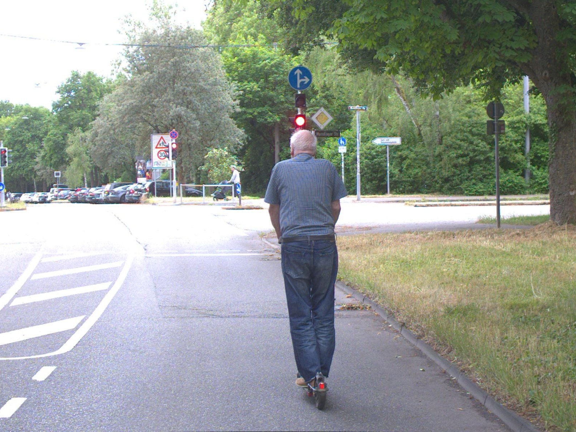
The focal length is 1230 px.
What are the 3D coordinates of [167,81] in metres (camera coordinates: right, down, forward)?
(-6.84, -7.56, 69.90)

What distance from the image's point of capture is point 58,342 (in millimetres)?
11816

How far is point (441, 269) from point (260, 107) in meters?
63.3

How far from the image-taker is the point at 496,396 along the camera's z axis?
8685mm

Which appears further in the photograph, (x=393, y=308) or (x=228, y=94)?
(x=228, y=94)

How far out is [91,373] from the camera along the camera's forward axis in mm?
10014

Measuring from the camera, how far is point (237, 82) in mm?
70124

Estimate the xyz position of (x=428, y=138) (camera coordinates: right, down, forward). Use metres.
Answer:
(7.19, -3.96, 63.39)

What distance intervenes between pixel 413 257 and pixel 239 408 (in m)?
10.6

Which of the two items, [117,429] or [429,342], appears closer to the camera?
[117,429]

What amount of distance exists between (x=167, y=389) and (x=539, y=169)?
178 feet

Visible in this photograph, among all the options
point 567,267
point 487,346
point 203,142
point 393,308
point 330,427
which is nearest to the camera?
point 330,427

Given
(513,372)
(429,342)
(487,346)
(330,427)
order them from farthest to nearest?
1. (429,342)
2. (487,346)
3. (513,372)
4. (330,427)

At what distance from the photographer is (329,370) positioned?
8.34m

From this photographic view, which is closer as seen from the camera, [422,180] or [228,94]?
[422,180]

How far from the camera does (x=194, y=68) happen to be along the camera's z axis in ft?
225

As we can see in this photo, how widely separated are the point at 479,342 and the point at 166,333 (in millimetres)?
3969

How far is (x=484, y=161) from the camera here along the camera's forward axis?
6139 centimetres

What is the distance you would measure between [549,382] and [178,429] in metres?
2.51

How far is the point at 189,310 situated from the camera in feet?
48.8

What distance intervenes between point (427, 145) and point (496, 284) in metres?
49.3

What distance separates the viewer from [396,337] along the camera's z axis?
1250 cm

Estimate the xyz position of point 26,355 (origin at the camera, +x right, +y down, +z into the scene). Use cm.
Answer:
(-234, 124, 1104)
